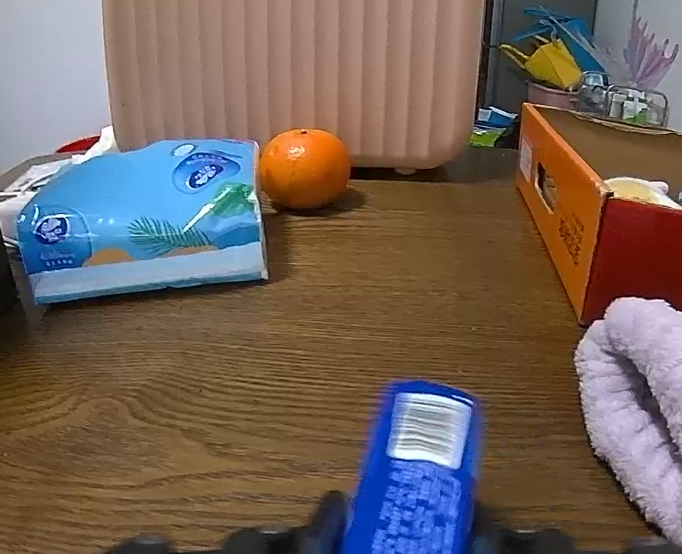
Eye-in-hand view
The camera sees the spot at (251, 368) at a depth of 9.4 inches.
The distance separating the spot at (2, 200) and the spot at (205, 149) is roughly 11.5 inches.
The z-distance from the camera to the spot at (2, 200) is 18.6 inches.
Along the camera's viewing axis, the spot at (343, 38) is 15.7 inches out.
